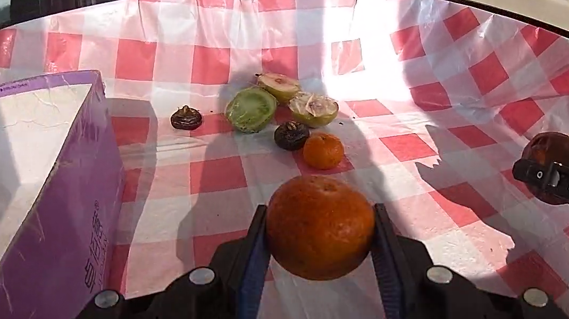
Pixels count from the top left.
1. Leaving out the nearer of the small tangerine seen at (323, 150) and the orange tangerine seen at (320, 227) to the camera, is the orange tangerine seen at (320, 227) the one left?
no
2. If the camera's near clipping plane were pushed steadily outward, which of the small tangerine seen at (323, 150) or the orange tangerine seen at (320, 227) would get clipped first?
the orange tangerine
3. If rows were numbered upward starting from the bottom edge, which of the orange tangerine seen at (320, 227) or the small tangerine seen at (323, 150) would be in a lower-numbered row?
the orange tangerine
